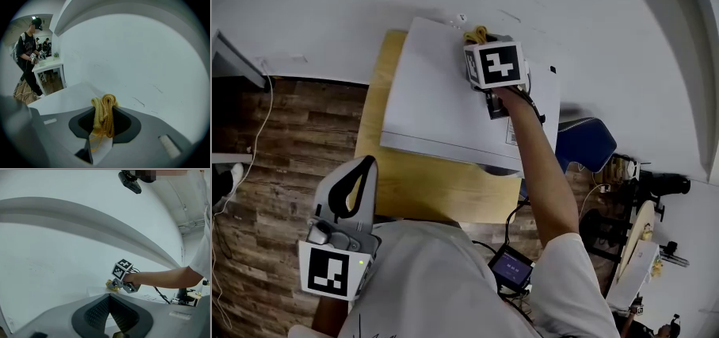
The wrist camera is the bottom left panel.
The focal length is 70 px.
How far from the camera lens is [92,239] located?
22.09 inches

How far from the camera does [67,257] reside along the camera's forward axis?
0.467 m

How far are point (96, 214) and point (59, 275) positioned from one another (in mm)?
525

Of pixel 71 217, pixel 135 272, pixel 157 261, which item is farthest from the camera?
pixel 157 261

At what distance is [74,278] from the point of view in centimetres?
46.2

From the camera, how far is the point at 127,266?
0.280 metres

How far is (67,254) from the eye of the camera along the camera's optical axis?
0.467m

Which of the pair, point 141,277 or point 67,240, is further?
point 67,240

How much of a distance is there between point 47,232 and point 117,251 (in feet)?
2.021

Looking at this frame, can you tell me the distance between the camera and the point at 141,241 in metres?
0.736

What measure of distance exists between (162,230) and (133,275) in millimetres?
1007

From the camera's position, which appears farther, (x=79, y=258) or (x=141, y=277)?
(x=79, y=258)

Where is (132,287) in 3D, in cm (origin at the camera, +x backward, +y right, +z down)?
(-27.4, 12.9, 15.7)

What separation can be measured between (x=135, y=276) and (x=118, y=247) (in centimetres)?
41.7

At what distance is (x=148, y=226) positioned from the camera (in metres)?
0.649

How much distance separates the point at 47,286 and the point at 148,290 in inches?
46.57

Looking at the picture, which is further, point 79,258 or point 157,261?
point 157,261

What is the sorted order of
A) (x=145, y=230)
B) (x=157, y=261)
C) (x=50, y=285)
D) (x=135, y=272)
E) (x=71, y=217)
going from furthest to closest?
(x=157, y=261) → (x=145, y=230) → (x=71, y=217) → (x=50, y=285) → (x=135, y=272)

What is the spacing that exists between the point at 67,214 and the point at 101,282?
652mm

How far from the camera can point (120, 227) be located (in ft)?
1.929

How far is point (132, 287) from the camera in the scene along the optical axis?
0.275 meters

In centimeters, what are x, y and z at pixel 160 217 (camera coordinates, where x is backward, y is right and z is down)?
(-84.3, 88.6, -63.3)

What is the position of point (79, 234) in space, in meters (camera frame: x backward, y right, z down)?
(-0.524, -0.208, -0.163)
